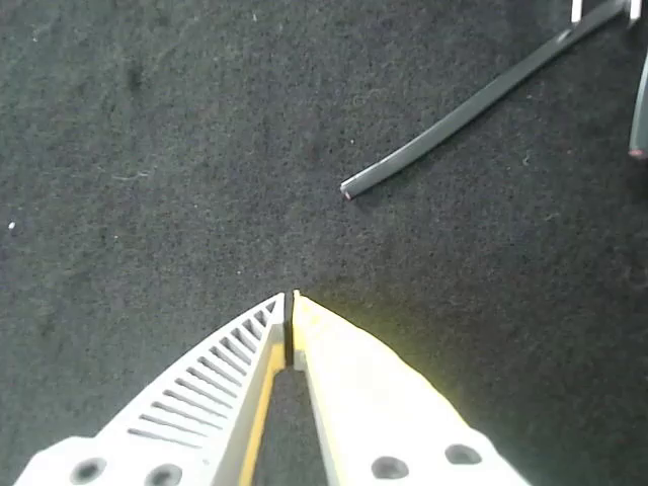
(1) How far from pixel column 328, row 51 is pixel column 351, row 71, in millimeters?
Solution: About 9 mm, straight-line.
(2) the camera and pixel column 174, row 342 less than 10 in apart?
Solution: yep
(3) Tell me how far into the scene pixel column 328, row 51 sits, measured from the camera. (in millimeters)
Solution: That's 131 mm.
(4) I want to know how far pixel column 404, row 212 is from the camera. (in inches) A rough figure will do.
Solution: About 5 in from the camera.
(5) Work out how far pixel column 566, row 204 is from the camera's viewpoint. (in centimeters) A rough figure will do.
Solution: 12 cm, roughly.
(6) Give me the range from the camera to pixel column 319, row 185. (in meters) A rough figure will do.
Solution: Its depth is about 0.13 m.
